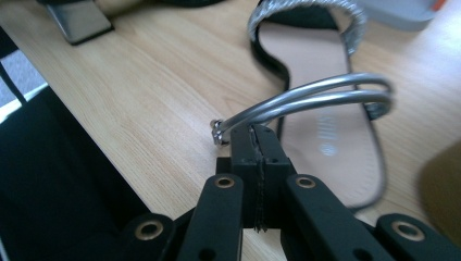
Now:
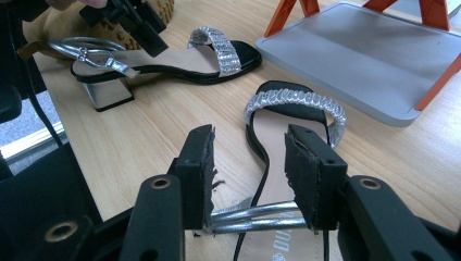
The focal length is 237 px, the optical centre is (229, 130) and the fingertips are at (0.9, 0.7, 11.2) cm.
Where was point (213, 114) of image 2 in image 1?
[211, 37]
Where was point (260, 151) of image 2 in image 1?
[275, 67]
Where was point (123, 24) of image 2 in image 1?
out of view
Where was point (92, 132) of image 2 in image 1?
[72, 67]
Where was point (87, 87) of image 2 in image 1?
[53, 11]
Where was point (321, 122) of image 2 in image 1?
[333, 28]
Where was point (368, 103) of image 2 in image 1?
[380, 9]
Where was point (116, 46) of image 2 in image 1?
out of view
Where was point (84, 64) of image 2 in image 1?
out of view
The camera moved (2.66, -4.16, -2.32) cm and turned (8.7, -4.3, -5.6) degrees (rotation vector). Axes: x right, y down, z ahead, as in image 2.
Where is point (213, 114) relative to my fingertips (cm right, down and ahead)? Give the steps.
In image 1: (211, 37)
Lens distortion: small
With the camera's turn undone = (211, 37) rotated by (-8.7, 4.3, 5.6) degrees = (236, 76)
Parallax in y = 76 − 114 = -38 px
Pixels from centre = 76 − 130 = -54 px
Depth = (focal length × move down − pixels from centre × move ahead) / parallax = (237 × (-4.16) − (-54) × (-2.32)) / (-38) = (-985.92 − 125.28) / (-38) = -1111.2 / (-38) = 29.2 cm
Right of the camera = (x − centre x) × depth / focal length = (213 − 229) × 29.2 / 237 = -2.0 cm
Down from the camera = (y − centre y) × depth / focal length = (114 − 130) × 29.2 / 237 = -2.0 cm
From the fingertips = (right, down, depth) − fingertips = (-2.0, -2.0, 29.2) − (0.9, 0.7, 11.2) = (-2.9, -2.7, 18.0) cm
If I closed now, would that point be between the fingertips? no
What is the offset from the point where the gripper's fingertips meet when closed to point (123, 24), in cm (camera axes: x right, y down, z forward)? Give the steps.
In image 1: out of view, so can't triangulate
Estimated depth ≈ 23.7 cm
Right of the camera = (x − centre x) × depth / focal length = (123 − 229) × 23.7 / 237 = -10.6 cm
Down from the camera = (y − centre y) × depth / focal length = (24 − 130) × 23.7 / 237 = -10.6 cm
From the fingertips = (right, down, depth) − fingertips = (-10.6, -10.6, 23.7) − (0.9, 0.7, 11.2) = (-11.5, -11.3, 12.5) cm
If I closed now, would that point be between the fingertips? no
